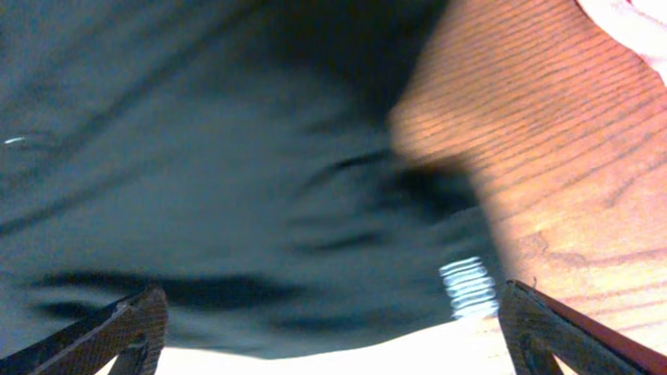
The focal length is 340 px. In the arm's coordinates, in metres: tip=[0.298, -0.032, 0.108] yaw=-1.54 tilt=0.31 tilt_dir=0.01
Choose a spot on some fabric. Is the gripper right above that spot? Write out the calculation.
Fabric: at (204, 176)
Going straight down, the gripper lands at: (330, 219)
Offset right in the image ≈ -0.079 m
Offset up in the image ≈ 0.027 m
Image right, in the arm's axes = (cos(yaw), sin(yaw)) = (cos(-1.54), sin(-1.54)) = (0.031, -1.000)
Image up, in the arm's axes = (-sin(yaw), cos(yaw)) = (1.000, 0.031)
Move = offset right · image right + offset up · image up = -0.079 · (0.031, -1.000) + 0.027 · (1.000, 0.031) = (0.025, 0.080) m
New position = tip + move = (0.298, -0.032) + (0.025, 0.080) = (0.323, 0.048) m
Distance to move = √(0.025² + 0.080²) = 0.084 m
Lined up (within 0.02 m)? 0.084 ≥ 0.02, so no
